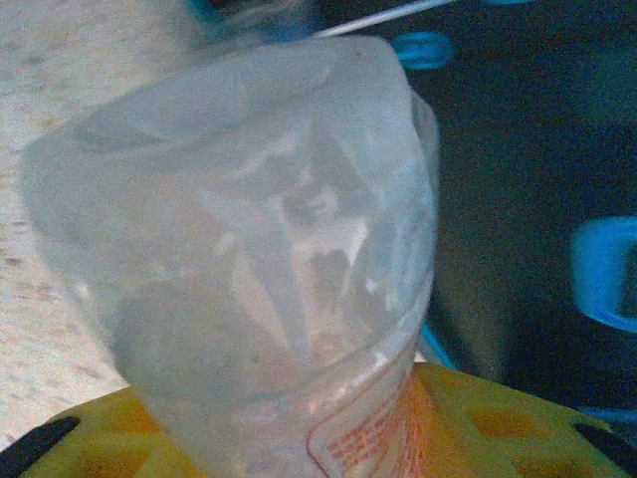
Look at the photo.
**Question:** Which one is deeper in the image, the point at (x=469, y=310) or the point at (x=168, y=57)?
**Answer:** the point at (x=469, y=310)

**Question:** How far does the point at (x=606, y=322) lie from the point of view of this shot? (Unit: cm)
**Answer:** It's about 27.6 centimetres away.

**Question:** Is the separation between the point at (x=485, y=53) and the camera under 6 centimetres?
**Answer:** No.

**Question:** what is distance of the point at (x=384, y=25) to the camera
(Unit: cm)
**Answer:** Somewhere near 15.8 centimetres.

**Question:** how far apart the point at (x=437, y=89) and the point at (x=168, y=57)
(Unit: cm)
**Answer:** approx 11.8 centimetres

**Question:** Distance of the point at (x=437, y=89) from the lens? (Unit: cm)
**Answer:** 17.3 centimetres.

